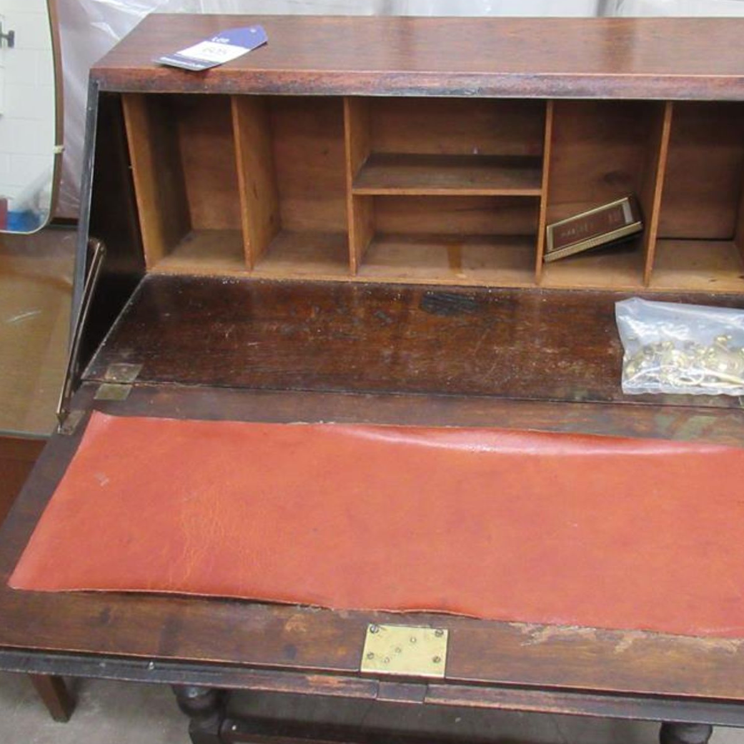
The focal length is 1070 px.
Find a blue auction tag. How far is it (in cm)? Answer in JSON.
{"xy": [217, 49], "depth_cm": 107.0}
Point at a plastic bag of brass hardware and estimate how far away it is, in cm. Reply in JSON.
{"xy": [695, 350], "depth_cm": 105.5}
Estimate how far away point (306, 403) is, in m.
1.020
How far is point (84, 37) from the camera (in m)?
1.465
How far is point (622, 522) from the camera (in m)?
0.906
